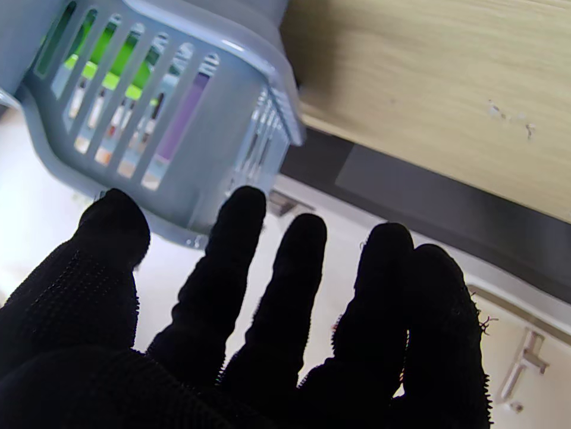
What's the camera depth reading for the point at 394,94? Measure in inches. ~13in
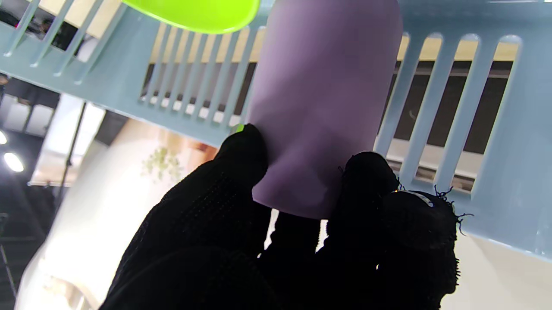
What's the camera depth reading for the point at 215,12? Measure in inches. ~7in
